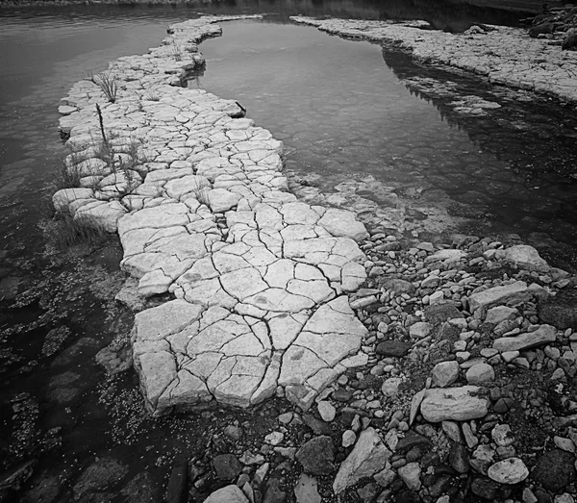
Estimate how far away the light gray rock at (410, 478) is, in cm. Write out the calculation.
Opposite edges: (413, 462), (413, 490)
True size ≈ 13.4 cm
Size in the image = 490 - 462 = 28 px
Focal length ≈ 380 px
Depth = focal length × true size / size in the image = 380 × 13.4 / 28 = 181.9 cm
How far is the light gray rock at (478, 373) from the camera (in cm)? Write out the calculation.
Opposite edges: (465, 373), (494, 373)
True size ≈ 16.3 cm
Size in the image = 494 - 465 = 29 px
Depth = focal length × true size / size in the image = 380 × 16.3 / 29 = 213.6 cm
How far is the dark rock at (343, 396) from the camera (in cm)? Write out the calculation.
Opposite edges: (332, 393), (351, 397)
True size ≈ 12.3 cm
Size in the image = √((351 - 332)² + (397 - 393)²) = 19 px
Depth = focal length × true size / size in the image = 380 × 12.3 / 19 = 246.0 cm
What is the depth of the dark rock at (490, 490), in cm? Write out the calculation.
Opposite edges: (471, 482), (507, 498)
True size ≈ 17.5 cm
Size in the image = √((507 - 471)² + (498 - 482)²) = 39 px
Depth = focal length × true size / size in the image = 380 × 17.5 / 39 = 170.5 cm
